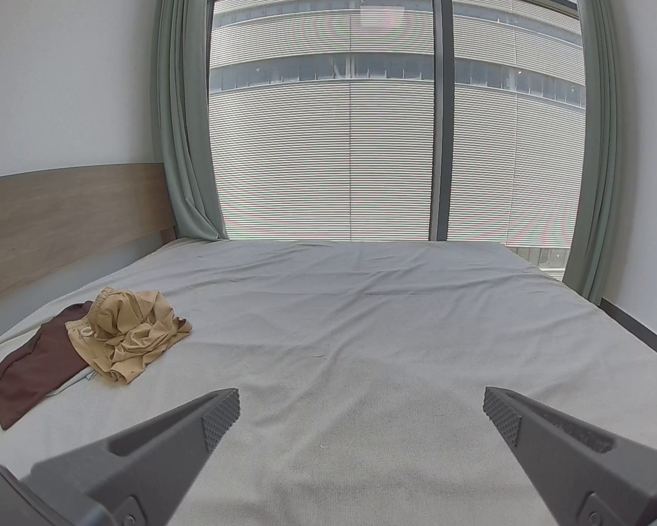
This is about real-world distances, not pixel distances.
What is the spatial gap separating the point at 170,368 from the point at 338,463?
1.319 feet

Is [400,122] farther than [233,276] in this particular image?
Yes

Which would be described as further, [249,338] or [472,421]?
[249,338]

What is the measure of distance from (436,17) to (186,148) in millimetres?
1619

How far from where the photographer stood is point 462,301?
0.723 m

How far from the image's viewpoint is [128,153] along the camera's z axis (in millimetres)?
1208

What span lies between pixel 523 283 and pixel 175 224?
185.3 centimetres

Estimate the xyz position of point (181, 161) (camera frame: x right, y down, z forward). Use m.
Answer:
(-0.840, -0.560, 1.350)

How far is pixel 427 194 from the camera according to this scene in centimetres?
148.1

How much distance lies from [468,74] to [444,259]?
1057 mm

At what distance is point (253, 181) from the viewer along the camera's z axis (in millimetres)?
1530

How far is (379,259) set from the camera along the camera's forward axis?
3.709 ft

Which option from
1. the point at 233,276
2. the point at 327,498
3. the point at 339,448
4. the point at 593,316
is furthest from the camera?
the point at 233,276

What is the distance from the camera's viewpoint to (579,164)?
1143 mm

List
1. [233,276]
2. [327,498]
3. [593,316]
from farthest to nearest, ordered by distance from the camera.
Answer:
[233,276] → [593,316] → [327,498]

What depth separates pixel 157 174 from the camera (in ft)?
4.527

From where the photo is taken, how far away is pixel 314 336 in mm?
609

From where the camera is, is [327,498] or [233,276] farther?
[233,276]

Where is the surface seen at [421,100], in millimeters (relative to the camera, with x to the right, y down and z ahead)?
(518, -937, 1315)

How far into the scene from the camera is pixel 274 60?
1306 mm

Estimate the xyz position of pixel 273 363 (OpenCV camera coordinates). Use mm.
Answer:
(-114, 202, 522)

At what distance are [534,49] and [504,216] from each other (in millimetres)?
1079

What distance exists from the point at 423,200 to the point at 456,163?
0.954ft
